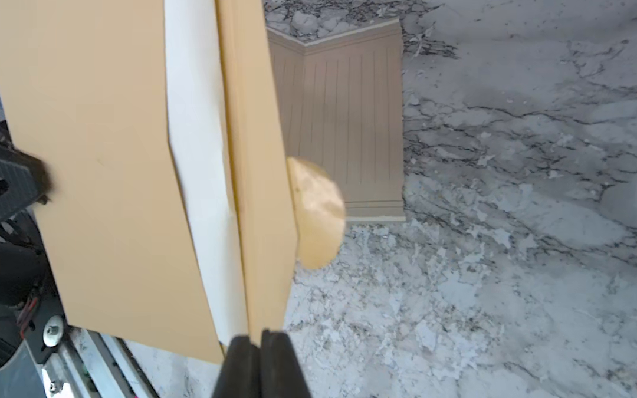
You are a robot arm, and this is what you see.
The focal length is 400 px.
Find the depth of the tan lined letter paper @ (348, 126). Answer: 36.9 cm
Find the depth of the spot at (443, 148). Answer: 33.6 cm
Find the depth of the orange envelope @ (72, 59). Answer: 12.3 cm
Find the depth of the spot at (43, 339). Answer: 41.1 cm
